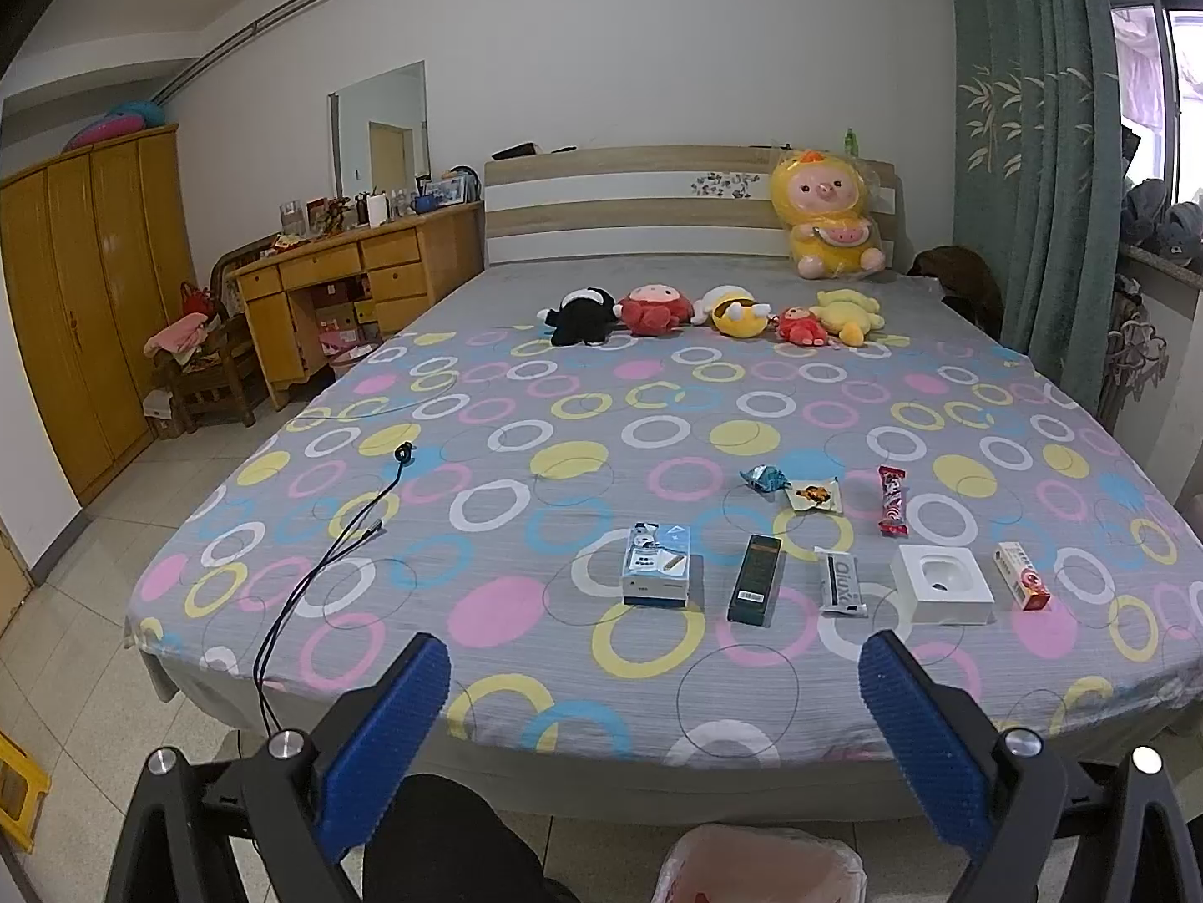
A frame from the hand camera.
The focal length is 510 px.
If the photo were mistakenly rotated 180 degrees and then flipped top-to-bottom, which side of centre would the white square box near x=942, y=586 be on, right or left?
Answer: left
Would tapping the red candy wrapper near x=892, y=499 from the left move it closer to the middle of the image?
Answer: no
